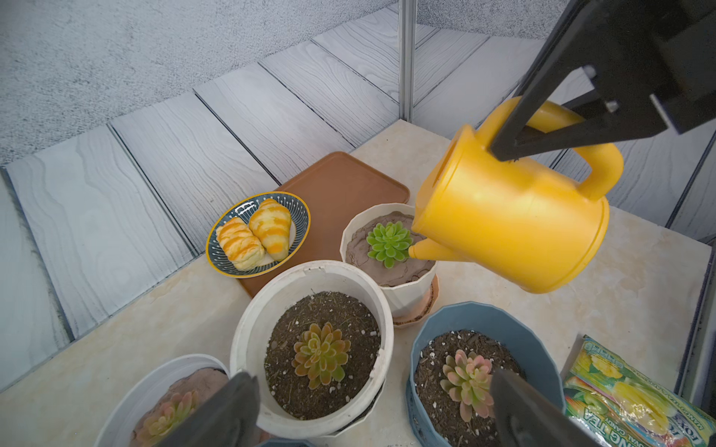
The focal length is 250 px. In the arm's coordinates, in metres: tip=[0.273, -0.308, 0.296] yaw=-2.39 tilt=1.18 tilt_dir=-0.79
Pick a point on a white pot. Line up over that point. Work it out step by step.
White pot: pixel (247, 329)
Going straight down, the gripper lands at: (384, 438)
Gap right in the image ≈ -0.139 m
Gap up in the image ≈ 0.081 m
Image right, in the arm's axes = (cos(yaw), sin(yaw)) = (cos(-2.39), sin(-2.39)) = (-0.731, -0.683)
Image up, in the arm's axes = (-sin(yaw), cos(yaw)) = (0.683, -0.731)
Move = gap right × image right + gap up × image up = -0.139 × (-0.731, -0.683) + 0.081 × (0.683, -0.731) = (0.157, 0.036) m
New position = tip + move = (0.273, -0.308) + (0.157, 0.036) = (0.430, -0.272) m
Length of the move = √(0.157² + 0.036²) = 0.161 m
Lined up already (within 0.02 m)? 0.161 ≥ 0.02, so no
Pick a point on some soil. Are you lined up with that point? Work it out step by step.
Soil: pixel (387, 275)
Going straight down, the gripper lands at: (384, 438)
Gap right in the image ≈ 0.014 m
Gap up in the image ≈ 0.150 m
Image right, in the arm's axes = (cos(yaw), sin(yaw)) = (cos(-2.39), sin(-2.39)) = (-0.731, -0.683)
Image up, in the arm's axes = (-sin(yaw), cos(yaw)) = (0.683, -0.731)
Move = gap right × image right + gap up × image up = 0.014 × (-0.731, -0.683) + 0.150 × (0.683, -0.731) = (0.092, -0.119) m
New position = tip + move = (0.273, -0.308) + (0.092, -0.119) = (0.365, -0.427) m
Length of the move = √(0.092² + (-0.119)²) = 0.150 m
Lined up (within 0.02 m)? 0.150 ≥ 0.02, so no
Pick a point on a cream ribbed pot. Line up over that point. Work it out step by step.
Cream ribbed pot: pixel (403, 298)
Going straight down, the gripper lands at: (384, 438)
Gap right in the image ≈ 0.032 m
Gap up in the image ≈ 0.128 m
Image right, in the arm's axes = (cos(yaw), sin(yaw)) = (cos(-2.39), sin(-2.39)) = (-0.731, -0.683)
Image up, in the arm's axes = (-sin(yaw), cos(yaw)) = (0.683, -0.731)
Move = gap right × image right + gap up × image up = 0.032 × (-0.731, -0.683) + 0.128 × (0.683, -0.731) = (0.064, -0.115) m
New position = tip + move = (0.273, -0.308) + (0.064, -0.115) = (0.337, -0.423) m
Length of the move = √(0.064² + (-0.115)²) = 0.132 m
Lined up already (within 0.02 m)? 0.132 ≥ 0.02, so no
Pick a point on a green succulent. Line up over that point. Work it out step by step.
Green succulent: pixel (388, 240)
Going straight down, the gripper lands at: (384, 438)
Gap right in the image ≈ 0.018 m
Gap up in the image ≈ 0.187 m
Image right, in the arm's axes = (cos(yaw), sin(yaw)) = (cos(-2.39), sin(-2.39)) = (-0.731, -0.683)
Image up, in the arm's axes = (-sin(yaw), cos(yaw)) = (0.683, -0.731)
Move = gap right × image right + gap up × image up = 0.018 × (-0.731, -0.683) + 0.187 × (0.683, -0.731) = (0.115, -0.149) m
New position = tip + move = (0.273, -0.308) + (0.115, -0.149) = (0.388, -0.457) m
Length of the move = √(0.115² + (-0.149)²) = 0.188 m
Lined up already (within 0.02 m)? 0.188 ≥ 0.02, so no
